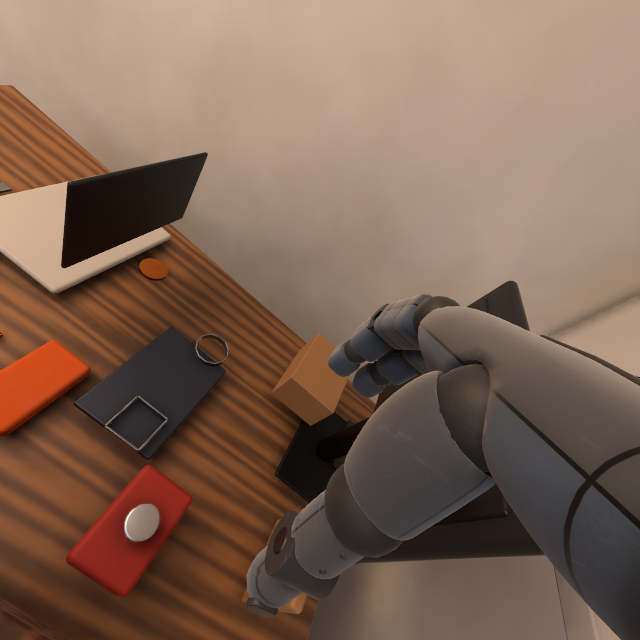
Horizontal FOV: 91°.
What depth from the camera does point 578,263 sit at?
77.2cm

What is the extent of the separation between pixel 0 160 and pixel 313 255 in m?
0.759

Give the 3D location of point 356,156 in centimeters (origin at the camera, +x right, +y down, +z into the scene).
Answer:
(9.5, -42.5, 82.0)

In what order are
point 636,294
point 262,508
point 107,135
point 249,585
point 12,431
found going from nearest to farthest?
point 249,585
point 12,431
point 262,508
point 636,294
point 107,135

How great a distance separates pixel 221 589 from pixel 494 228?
37.01 inches

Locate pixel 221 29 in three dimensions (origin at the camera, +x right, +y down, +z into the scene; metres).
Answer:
(-0.242, -0.713, 0.773)

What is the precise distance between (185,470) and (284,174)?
78.8 centimetres

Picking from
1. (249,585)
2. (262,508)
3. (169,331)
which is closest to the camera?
(249,585)

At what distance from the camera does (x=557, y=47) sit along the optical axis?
59.3 centimetres

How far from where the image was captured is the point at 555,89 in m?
0.624

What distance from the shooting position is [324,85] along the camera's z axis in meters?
0.760

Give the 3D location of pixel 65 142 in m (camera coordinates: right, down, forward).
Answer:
(-0.638, -0.445, 0.790)

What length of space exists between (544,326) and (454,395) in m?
1.016

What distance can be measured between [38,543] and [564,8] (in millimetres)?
1190

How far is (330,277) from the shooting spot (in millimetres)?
1050

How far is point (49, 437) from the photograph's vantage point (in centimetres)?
48.3

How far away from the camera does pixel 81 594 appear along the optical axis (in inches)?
16.50

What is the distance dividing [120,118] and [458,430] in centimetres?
133.3

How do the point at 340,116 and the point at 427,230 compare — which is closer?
the point at 340,116

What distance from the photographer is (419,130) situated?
0.741 m

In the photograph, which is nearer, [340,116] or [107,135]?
[340,116]

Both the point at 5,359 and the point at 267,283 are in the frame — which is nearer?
the point at 5,359

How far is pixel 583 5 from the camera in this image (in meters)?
0.555
